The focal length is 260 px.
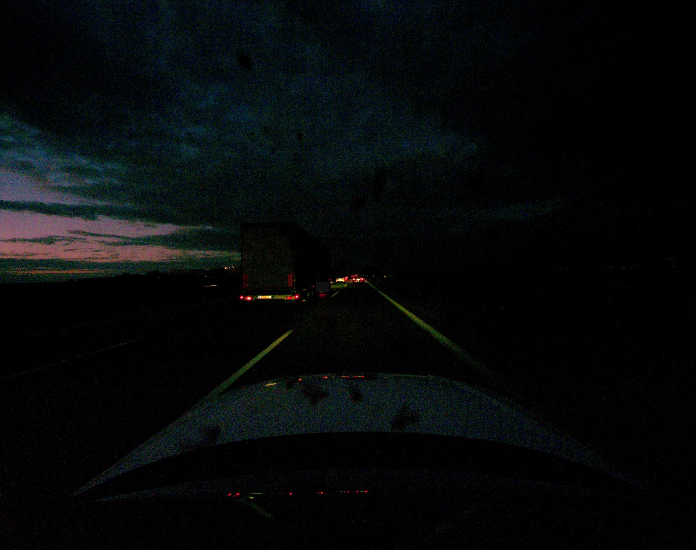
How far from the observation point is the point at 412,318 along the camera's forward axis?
8754 mm

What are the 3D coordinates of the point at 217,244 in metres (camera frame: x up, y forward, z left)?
(1.13, 10.40, 5.41)

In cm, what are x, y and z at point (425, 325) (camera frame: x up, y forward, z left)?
(-150, 761, -213)

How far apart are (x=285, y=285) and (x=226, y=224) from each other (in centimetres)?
341

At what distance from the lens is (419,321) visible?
27.5 ft

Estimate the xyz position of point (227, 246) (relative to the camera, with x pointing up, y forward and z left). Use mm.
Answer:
(1055, 10506, 5078)

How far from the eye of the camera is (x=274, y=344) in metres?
5.77

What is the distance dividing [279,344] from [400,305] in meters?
7.79

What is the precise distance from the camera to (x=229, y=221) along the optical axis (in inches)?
410

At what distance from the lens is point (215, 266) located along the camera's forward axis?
1041 centimetres

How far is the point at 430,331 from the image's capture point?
22.5 feet

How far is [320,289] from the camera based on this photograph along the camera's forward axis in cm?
2120

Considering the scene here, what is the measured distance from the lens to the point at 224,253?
10423mm

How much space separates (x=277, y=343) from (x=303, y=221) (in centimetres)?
584

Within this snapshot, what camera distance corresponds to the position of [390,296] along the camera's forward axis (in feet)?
58.8
